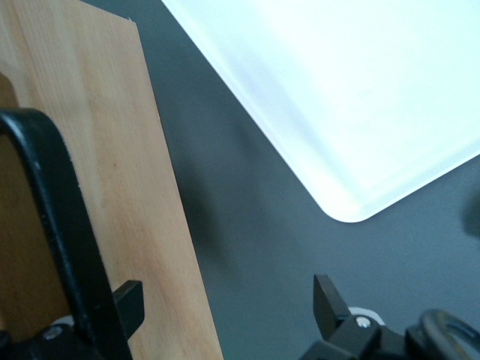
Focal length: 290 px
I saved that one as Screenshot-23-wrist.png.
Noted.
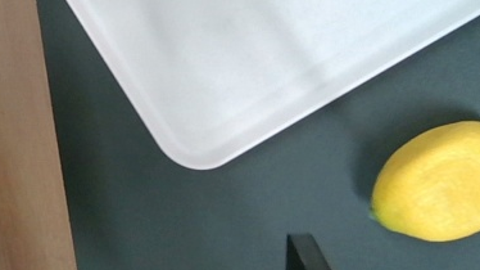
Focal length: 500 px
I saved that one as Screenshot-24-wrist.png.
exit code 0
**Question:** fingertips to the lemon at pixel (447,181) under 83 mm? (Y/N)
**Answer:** N

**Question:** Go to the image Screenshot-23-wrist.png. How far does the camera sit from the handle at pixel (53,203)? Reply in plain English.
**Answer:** About 84 mm from the camera.

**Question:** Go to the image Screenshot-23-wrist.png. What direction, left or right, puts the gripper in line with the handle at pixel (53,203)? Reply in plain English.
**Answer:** My answer: left.

